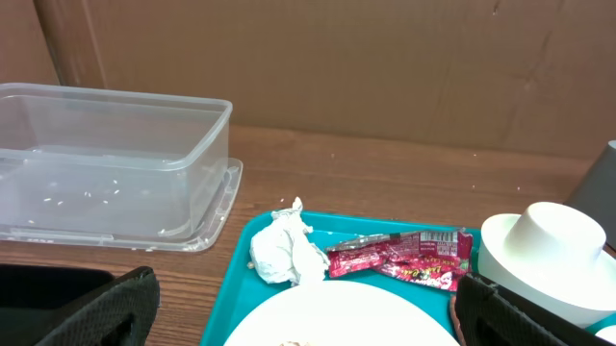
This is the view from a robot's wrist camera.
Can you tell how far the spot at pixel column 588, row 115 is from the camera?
56.1 cm

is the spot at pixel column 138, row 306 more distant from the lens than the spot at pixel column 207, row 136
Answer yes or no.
No

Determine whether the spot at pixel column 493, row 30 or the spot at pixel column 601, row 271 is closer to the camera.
The spot at pixel column 601, row 271

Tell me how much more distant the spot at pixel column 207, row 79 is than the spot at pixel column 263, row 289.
28.8 cm

